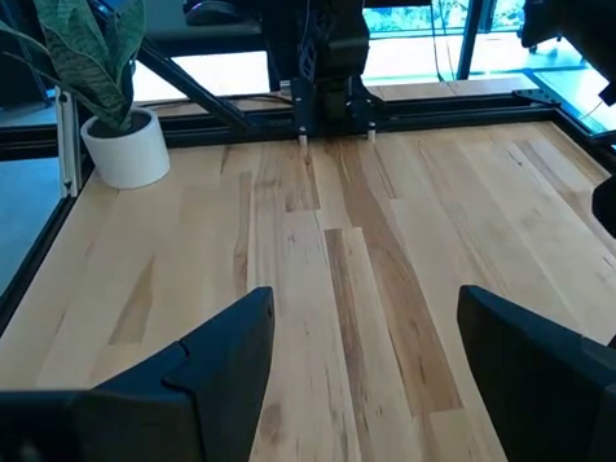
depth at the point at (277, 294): 41.7 cm.
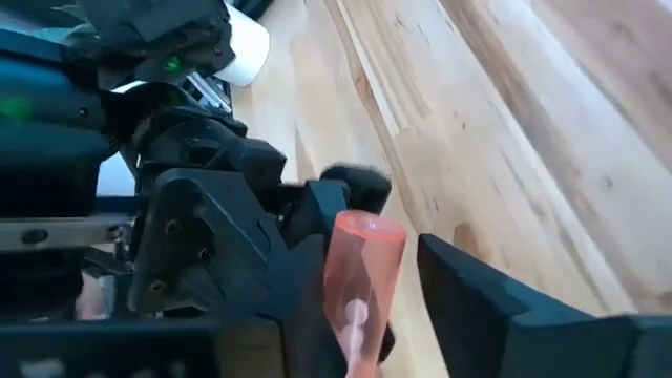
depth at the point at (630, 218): 16.6 cm.
